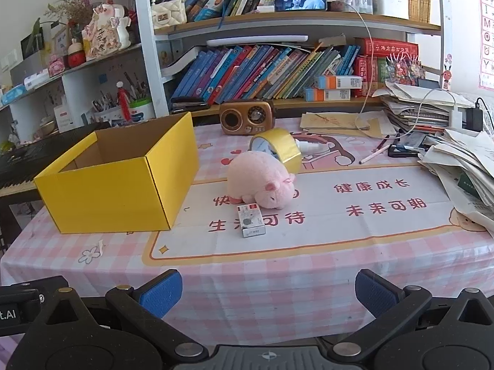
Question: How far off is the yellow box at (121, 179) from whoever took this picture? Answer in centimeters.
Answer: Estimated at 32.0 centimeters.

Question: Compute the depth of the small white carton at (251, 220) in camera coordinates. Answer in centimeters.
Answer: About 35.4 centimeters from the camera.

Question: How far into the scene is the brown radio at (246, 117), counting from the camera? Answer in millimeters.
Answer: Looks like 640 millimeters.

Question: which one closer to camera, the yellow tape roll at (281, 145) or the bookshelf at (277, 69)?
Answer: the yellow tape roll

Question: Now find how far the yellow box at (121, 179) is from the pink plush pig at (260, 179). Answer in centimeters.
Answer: 19.1 centimeters

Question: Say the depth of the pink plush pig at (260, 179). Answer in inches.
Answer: 14.3 inches.

